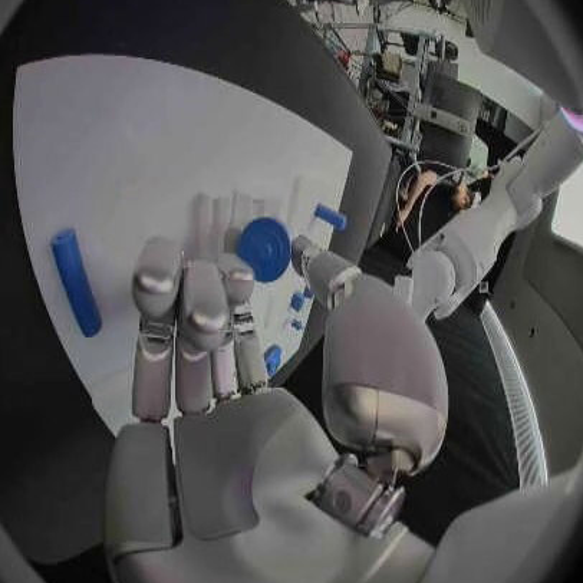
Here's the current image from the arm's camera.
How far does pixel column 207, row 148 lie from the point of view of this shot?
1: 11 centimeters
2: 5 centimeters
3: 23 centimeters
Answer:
1
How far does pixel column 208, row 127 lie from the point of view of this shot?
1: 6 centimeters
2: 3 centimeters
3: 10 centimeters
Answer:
3
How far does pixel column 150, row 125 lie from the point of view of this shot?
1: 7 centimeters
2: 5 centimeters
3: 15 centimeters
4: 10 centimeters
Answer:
1
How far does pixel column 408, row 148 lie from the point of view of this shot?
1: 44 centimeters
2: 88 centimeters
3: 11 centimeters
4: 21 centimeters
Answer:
2
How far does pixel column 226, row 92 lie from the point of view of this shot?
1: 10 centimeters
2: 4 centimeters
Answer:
1
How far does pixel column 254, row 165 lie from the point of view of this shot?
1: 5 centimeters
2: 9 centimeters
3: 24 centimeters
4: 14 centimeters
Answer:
4
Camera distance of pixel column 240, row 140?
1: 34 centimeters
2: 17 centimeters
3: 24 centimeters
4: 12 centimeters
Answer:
4
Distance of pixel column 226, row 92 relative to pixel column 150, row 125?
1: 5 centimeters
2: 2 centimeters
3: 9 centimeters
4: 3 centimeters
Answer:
1
